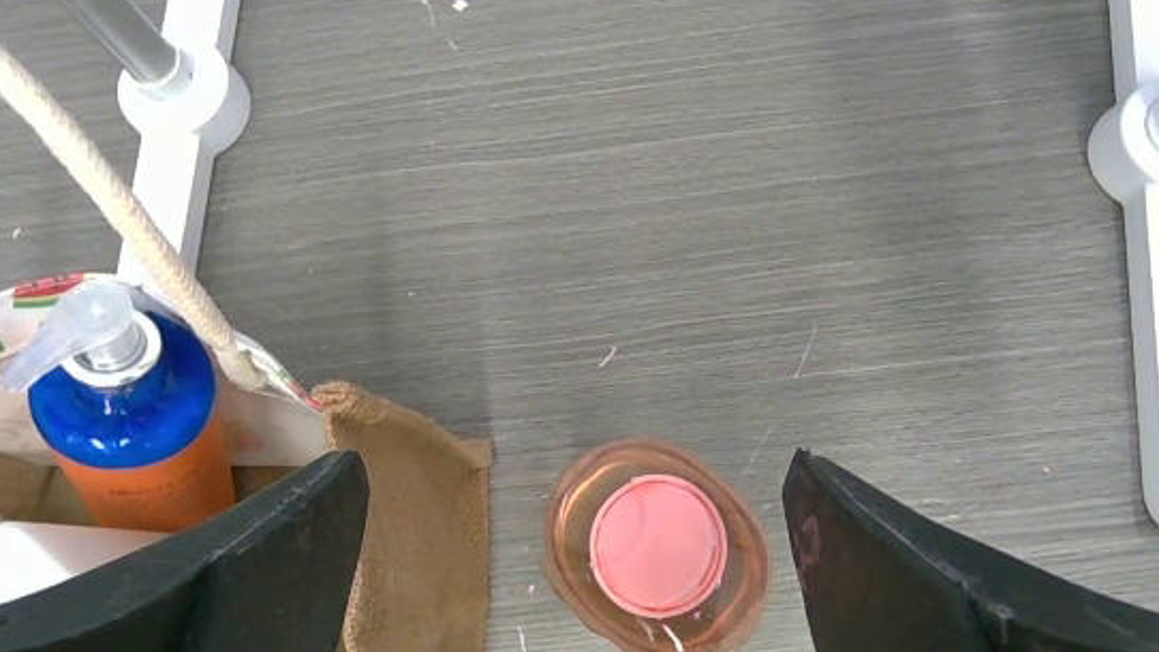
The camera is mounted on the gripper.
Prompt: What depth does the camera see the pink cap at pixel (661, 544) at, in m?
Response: The pink cap at pixel (661, 544) has a depth from the camera of 0.207m.

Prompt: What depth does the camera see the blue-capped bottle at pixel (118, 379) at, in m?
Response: The blue-capped bottle at pixel (118, 379) has a depth from the camera of 0.255m.

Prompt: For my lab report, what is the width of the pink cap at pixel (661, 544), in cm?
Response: Side to side, the width of the pink cap at pixel (661, 544) is about 3.3cm.

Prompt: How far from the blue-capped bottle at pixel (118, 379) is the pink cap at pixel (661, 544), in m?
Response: A straight line from the pink cap at pixel (661, 544) to the blue-capped bottle at pixel (118, 379) would be 0.173m long.

